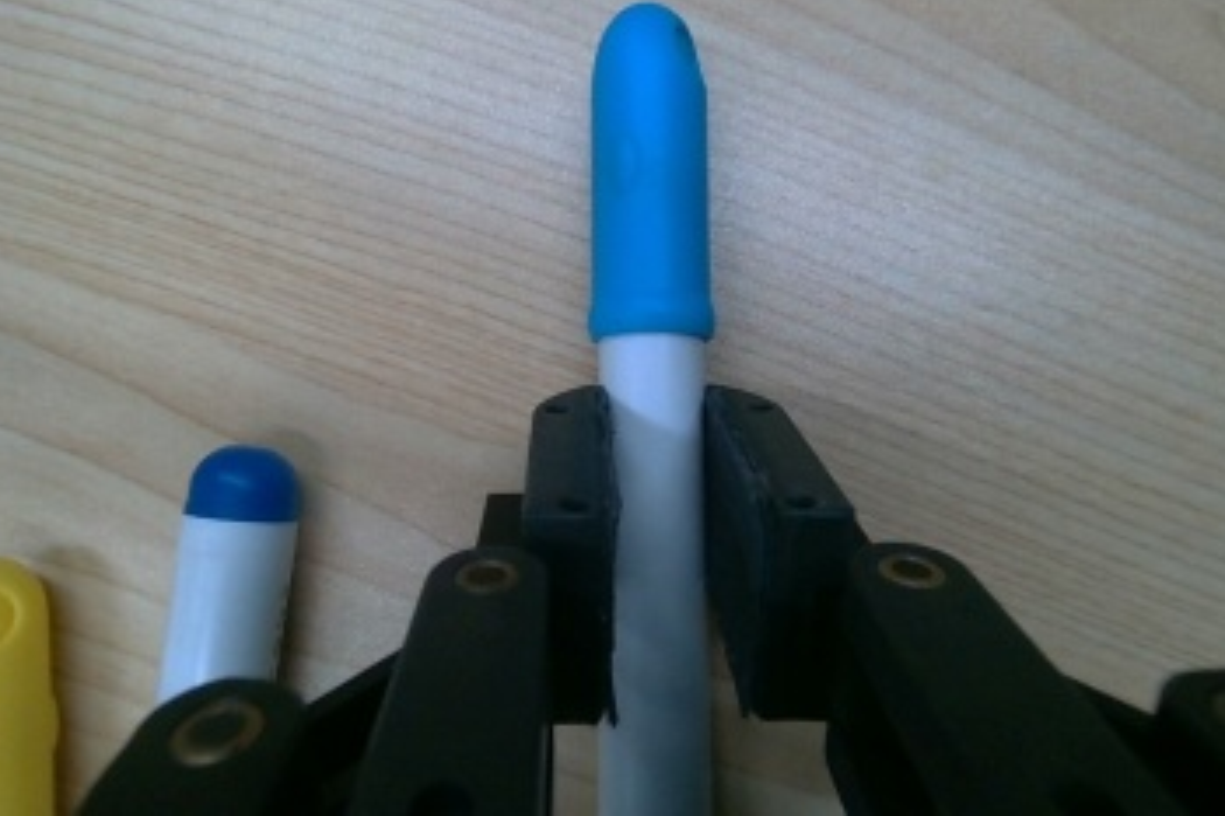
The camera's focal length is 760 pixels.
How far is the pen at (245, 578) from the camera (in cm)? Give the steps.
Physical size ≈ 1.5 cm
Edges: (175, 569), (289, 585)
Size in the image = √((289 - 175)² + (585 - 569)²) = 115 px
Distance = focal length · physical size / size in the image = 760 · 1.5 / 115 = 9.9 cm
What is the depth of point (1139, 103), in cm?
11.2
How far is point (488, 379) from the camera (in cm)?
11.4
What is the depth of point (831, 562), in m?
0.07
